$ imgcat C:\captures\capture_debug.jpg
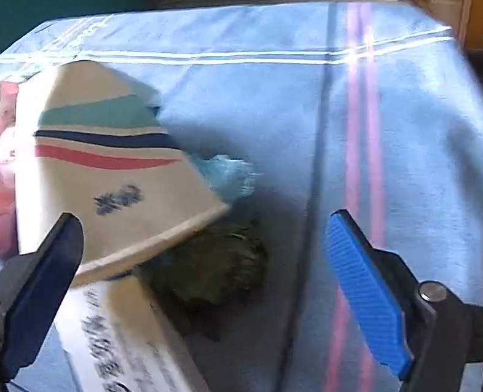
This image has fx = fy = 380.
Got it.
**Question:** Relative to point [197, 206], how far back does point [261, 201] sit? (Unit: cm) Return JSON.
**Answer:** {"estimate_cm": 5.5}

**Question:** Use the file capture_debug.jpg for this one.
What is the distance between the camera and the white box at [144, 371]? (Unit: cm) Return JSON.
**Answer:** {"estimate_cm": 12.8}

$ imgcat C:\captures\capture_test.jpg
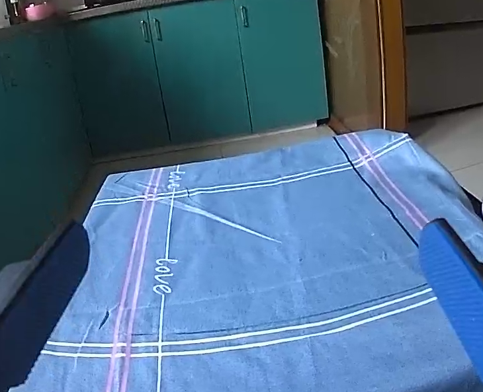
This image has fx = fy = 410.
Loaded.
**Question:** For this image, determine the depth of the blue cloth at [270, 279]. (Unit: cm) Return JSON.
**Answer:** {"estimate_cm": 43.8}

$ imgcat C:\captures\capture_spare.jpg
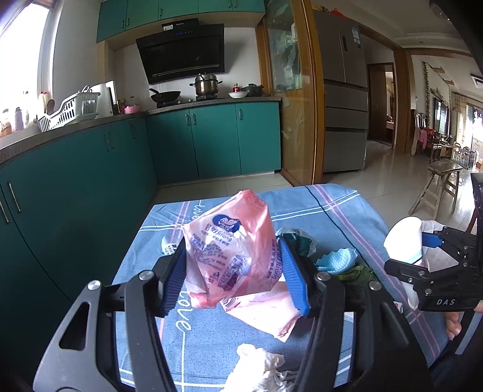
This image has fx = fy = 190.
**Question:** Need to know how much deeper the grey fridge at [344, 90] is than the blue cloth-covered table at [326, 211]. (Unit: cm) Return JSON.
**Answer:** {"estimate_cm": 103.0}

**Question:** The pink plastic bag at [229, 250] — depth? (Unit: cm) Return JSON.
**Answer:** {"estimate_cm": 10.0}

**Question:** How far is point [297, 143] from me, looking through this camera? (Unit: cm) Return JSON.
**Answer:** {"estimate_cm": 145.6}

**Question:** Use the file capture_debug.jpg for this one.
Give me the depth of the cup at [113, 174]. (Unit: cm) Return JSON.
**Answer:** {"estimate_cm": 14.3}

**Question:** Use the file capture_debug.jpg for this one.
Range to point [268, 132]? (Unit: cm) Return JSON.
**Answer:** {"estimate_cm": 25.1}

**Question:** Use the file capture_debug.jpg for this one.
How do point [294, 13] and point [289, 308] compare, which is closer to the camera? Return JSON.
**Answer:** {"estimate": "point [289, 308]"}

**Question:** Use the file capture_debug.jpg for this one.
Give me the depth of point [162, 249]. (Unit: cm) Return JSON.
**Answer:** {"estimate_cm": 14.3}

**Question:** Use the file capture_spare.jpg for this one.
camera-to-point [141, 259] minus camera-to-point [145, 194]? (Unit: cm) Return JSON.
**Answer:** {"estimate_cm": -110.8}

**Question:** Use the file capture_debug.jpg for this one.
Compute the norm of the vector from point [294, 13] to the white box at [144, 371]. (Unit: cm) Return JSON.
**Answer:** {"estimate_cm": 36.4}

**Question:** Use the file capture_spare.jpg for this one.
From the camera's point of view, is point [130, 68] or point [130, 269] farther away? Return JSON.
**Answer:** {"estimate": "point [130, 68]"}

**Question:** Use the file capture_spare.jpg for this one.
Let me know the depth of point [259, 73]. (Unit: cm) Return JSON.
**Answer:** {"estimate_cm": 187.7}

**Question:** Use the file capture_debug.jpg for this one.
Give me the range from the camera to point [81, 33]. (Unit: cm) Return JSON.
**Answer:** {"estimate_cm": 41.1}

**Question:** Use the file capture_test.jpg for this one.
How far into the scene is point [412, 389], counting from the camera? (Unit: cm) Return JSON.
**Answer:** {"estimate_cm": 28.4}

